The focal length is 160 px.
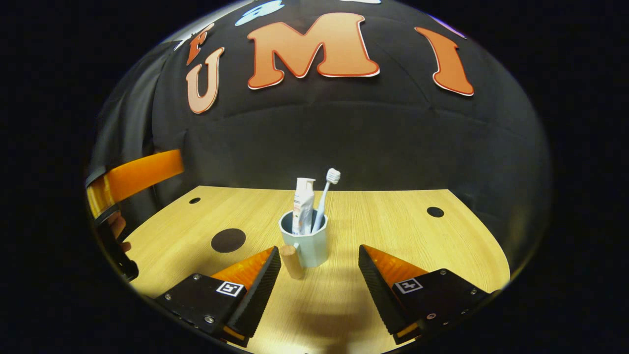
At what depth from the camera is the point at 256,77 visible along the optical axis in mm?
343

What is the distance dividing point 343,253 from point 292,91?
45.8cm

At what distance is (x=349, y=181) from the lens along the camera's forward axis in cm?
49.1

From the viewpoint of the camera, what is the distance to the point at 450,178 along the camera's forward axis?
0.393 metres

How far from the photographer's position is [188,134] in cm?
49.4

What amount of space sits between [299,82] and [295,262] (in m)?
0.447

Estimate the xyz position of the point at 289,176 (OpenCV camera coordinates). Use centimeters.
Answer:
(-8.9, -1.9, 52.3)

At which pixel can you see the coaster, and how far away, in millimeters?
(228, 240), 311 millimeters

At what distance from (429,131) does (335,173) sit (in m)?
0.340

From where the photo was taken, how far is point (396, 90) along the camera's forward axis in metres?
0.297

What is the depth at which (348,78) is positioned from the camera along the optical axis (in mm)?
311

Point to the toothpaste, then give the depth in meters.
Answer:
(302, 205), 0.206 meters

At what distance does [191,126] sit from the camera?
0.469 meters

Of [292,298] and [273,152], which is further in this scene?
[273,152]

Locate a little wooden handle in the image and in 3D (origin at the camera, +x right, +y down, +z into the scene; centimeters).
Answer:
(291,260), at (-3.1, 11.5, 17.8)

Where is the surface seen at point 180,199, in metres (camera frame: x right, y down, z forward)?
(-0.615, 0.093, 0.516)

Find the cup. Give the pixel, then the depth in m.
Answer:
[306,241], 0.209 m

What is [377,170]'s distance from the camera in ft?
1.472

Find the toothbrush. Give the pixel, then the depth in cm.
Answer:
(321, 209), 24.3 cm

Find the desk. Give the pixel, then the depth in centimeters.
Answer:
[417, 245], 25.2 centimeters

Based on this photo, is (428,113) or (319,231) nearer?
(319,231)

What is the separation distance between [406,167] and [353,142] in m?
0.186

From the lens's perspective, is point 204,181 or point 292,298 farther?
point 204,181
